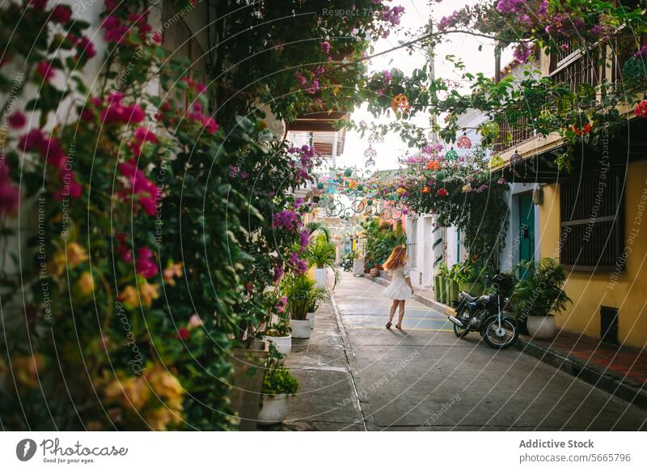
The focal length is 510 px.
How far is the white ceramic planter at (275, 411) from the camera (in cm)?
399.0
